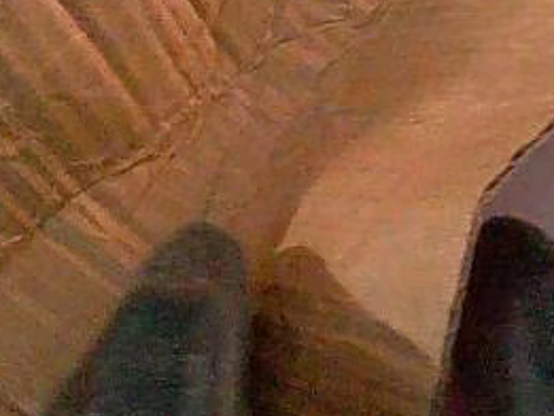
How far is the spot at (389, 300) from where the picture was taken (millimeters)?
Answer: 86
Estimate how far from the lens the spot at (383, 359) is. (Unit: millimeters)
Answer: 85
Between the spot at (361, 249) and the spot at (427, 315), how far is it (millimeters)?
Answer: 14
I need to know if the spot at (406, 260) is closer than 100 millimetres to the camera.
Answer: yep
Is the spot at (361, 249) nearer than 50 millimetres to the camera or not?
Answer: nope
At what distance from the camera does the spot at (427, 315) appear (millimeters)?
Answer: 81
